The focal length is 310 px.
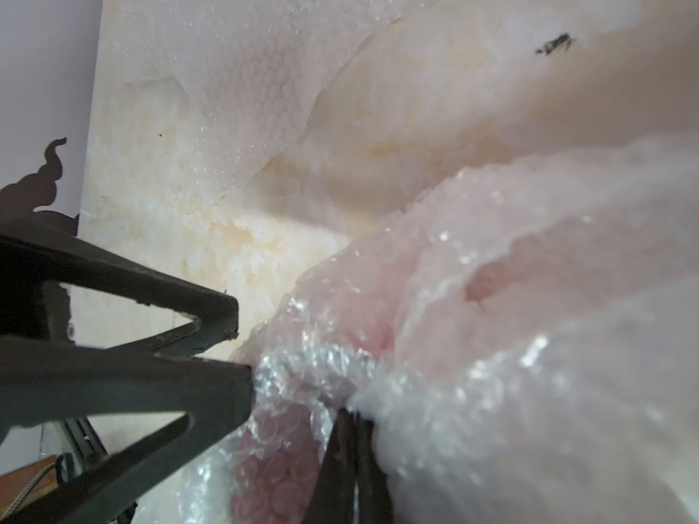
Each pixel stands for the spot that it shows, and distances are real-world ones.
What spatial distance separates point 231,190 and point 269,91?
0.074 metres

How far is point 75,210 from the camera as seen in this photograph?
48.7 centimetres

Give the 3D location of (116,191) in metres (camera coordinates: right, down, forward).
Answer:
(-0.282, -0.080, 0.376)

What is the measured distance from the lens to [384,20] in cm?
16.2

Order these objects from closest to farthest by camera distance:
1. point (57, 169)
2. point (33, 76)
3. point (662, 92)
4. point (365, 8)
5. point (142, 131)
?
point (662, 92) < point (365, 8) < point (142, 131) < point (33, 76) < point (57, 169)

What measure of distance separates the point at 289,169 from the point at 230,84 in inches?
3.84

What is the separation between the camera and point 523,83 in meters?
0.125

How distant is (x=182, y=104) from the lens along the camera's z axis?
28.5cm

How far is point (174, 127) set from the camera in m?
0.294

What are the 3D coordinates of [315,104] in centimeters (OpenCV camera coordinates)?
(-2.1, -9.2, 19.0)

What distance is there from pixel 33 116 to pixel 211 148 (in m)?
0.373

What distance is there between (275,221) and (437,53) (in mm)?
133

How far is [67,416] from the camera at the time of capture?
2.67 inches

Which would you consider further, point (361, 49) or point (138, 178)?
point (138, 178)

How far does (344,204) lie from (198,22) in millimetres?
230

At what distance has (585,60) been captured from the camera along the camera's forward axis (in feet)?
0.372

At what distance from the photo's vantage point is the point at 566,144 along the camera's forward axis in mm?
117

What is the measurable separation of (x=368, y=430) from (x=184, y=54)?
33.7 centimetres

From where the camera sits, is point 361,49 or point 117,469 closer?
point 117,469

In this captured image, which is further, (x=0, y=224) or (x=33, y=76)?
(x=33, y=76)

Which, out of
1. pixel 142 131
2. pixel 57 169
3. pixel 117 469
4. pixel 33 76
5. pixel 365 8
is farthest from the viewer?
pixel 57 169

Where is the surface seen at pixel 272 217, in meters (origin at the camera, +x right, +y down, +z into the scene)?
(-0.053, -0.029, 0.214)

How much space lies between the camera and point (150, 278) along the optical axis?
4.59 inches
